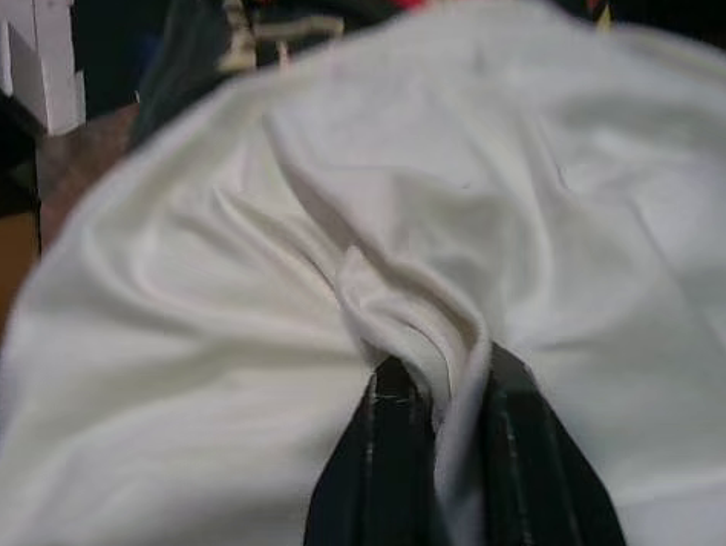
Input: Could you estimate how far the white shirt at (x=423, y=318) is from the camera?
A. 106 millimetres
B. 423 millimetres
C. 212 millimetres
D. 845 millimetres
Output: A
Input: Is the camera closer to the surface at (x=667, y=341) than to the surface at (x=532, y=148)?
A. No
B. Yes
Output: B
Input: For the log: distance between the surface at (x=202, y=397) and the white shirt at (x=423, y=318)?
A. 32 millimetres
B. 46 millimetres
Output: B
